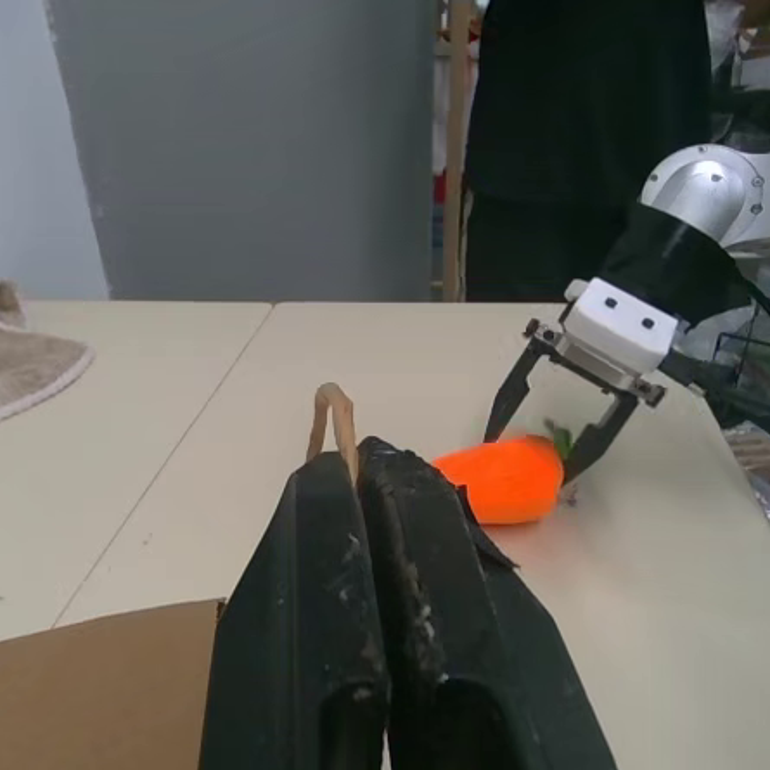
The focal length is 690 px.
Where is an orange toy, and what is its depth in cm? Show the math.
Position in the image: (514, 476)
Edge pixels: (495, 443), (509, 523)
Span in pixels = √((509 − 495)² + (523 − 443)²) = 81 px
Real span ≈ 4.5 cm
Distance from the camera = focal length × real span / span in pixels = 690 × 4.5 / 81 = 38.3 cm
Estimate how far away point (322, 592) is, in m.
0.06
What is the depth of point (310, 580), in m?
0.06
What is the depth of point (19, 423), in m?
0.56
